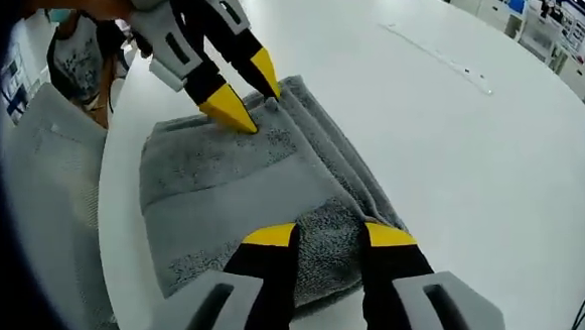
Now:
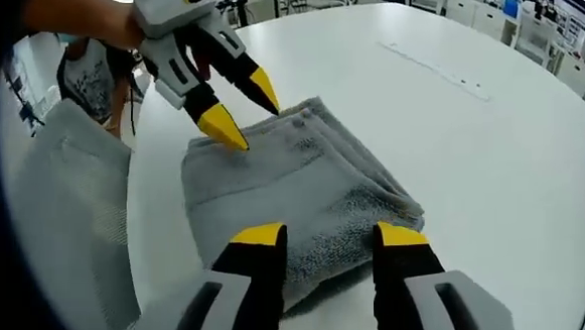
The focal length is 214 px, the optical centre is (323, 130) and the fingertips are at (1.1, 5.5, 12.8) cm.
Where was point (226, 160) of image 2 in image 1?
[191, 150]
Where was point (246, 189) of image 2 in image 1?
[208, 186]
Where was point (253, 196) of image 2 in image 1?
[217, 195]
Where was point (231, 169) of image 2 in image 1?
[195, 160]
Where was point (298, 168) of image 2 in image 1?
[266, 163]
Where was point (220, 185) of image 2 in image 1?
[180, 179]
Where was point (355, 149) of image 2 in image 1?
[335, 143]
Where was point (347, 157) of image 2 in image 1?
[323, 156]
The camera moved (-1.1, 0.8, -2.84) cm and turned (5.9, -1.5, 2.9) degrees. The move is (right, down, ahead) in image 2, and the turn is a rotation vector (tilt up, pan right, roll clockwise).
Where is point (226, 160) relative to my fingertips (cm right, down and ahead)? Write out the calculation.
Match in image 1: (191, 150)
Lens distortion: too large to triangulate
Depth by eye: about 20.9 cm
Right of the camera: about -10.4 cm
Down from the camera: about 3.3 cm
Offset = (right, down, depth) - fingertips = (-10.4, 3.3, 20.9) - (1.1, 5.5, 12.8) = (-11.5, -2.2, 8.1) cm
Between the fingers? no
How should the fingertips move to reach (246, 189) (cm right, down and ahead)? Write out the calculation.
Match in image 1: (208, 186)
Lens distortion: too large to triangulate
Depth by eye: about 18.2 cm
Right of the camera: about -7.1 cm
Down from the camera: about 5.4 cm
Offset = (right, down, depth) - fingertips = (-7.1, 5.4, 18.2) - (1.1, 5.5, 12.8) = (-8.2, -0.1, 5.4) cm
Between the fingers? no
